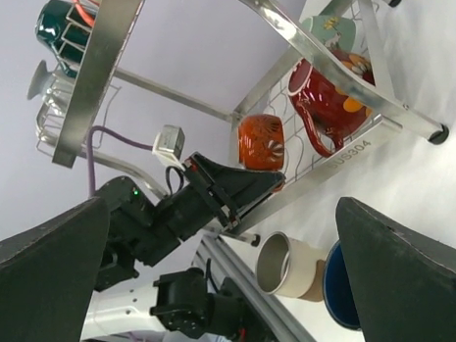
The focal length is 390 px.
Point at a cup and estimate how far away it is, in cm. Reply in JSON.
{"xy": [288, 279], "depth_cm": 44.6}
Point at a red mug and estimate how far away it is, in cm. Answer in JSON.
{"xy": [328, 113], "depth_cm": 46.2}
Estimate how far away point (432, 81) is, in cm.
45.8
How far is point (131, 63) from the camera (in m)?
0.832
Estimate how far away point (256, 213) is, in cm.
58.4
